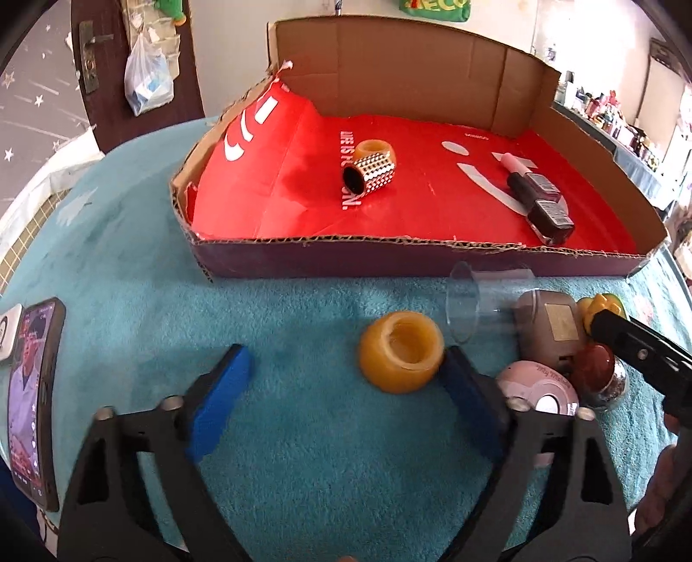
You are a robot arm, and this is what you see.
Which would the camera see as farther away: the surface at <421, 350> or the surface at <401, 63>?
The surface at <401, 63>.
Which would the camera see as farther away: the surface at <524, 100> or the surface at <256, 159>?
The surface at <524, 100>.
Which would the camera see as farther away: the surface at <339, 83> or the surface at <385, 325>?
The surface at <339, 83>.
How far does the surface at <353, 352> lie from the point of view of this shot?
About 0.118m from the camera.
I'd like to know the distance between the surface at <421, 350> and the surface at <353, 352>.
About 0.031m, straight-line.
